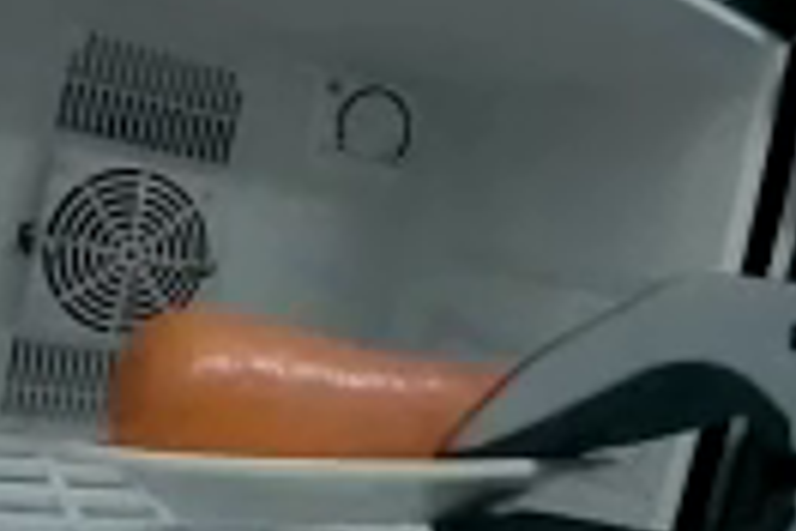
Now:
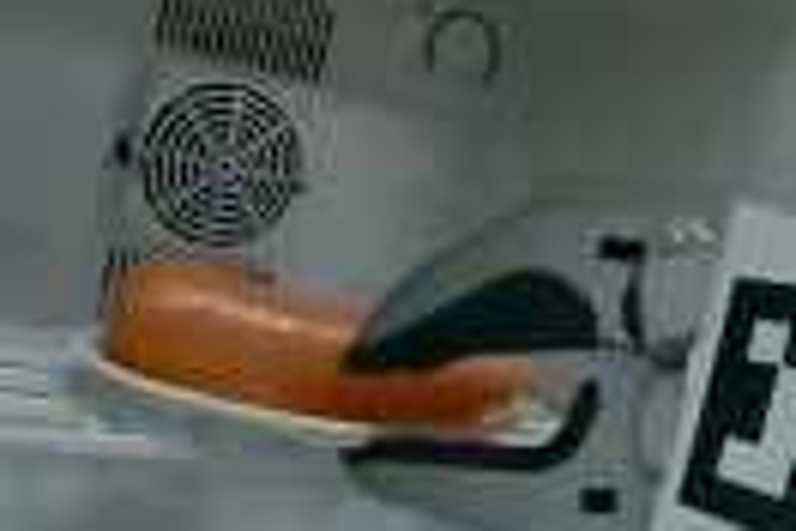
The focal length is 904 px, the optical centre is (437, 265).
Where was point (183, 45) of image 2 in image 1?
[86, 130]
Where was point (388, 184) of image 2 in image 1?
[300, 265]
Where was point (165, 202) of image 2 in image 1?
[70, 291]
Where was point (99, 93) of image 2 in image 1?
out of view
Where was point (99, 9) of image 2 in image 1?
out of view
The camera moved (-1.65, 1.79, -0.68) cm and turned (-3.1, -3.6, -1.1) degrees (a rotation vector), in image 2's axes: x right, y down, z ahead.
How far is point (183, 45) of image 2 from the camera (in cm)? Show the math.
In image 1: (86, 130)
Lens distortion: too large to triangulate
Depth: about 42.8 cm
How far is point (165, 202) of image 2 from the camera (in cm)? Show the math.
In image 1: (70, 291)
Lens distortion: too large to triangulate
Depth: about 43.2 cm
